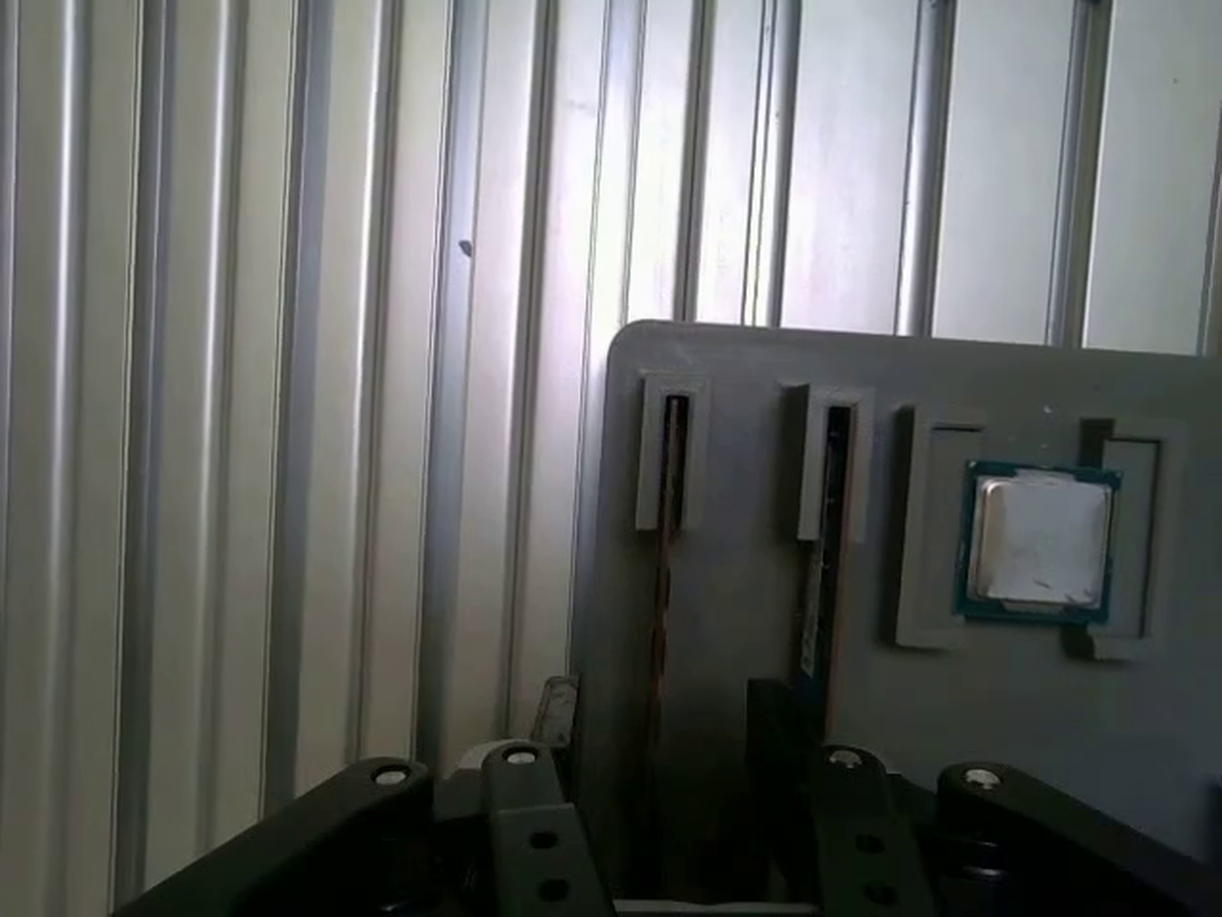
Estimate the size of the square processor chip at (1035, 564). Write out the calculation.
Physical span ~ 3.6 cm
Endpoints: (1032, 619), (1042, 466)
Span in pixels = sqrt((1042 - 1032)**2 + (619 - 466)**2) = 153 px
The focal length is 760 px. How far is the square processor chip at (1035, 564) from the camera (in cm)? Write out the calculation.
Distance = focal length * physical span / span in pixels = 760 * 3.6 / 153 = 17.9 cm
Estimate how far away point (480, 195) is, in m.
0.19
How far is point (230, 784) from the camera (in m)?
0.20
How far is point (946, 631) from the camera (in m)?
0.18
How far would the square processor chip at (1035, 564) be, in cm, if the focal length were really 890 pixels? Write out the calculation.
Distance = focal length * physical span / span in pixels = 890 * 3.6 / 153 = 20.9 cm
